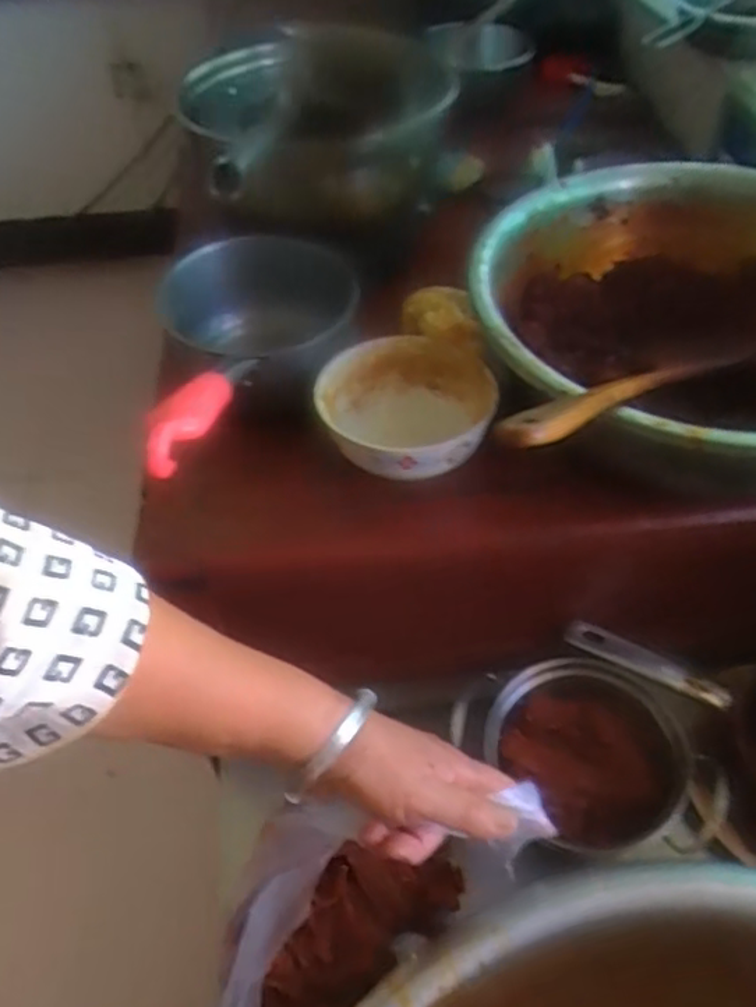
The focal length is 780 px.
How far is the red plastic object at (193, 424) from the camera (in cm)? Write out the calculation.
Opposite edges: (225, 375), (145, 468)
Physical size ≈ 7.2 cm
Apparent size = √((225 - 145)² + (468 - 375)²) = 123 px
Distance from the camera = focal length · physical size / apparent size = 780 · 7.2 / 123 = 45.7 cm
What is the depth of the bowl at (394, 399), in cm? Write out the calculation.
Opposite edges: (313, 405), (498, 405)
Physical size ≈ 14.2 cm
Apparent size = 498 - 313 = 185 px
Distance from the camera = focal length · physical size / apparent size = 780 · 14.2 / 185 = 59.9 cm
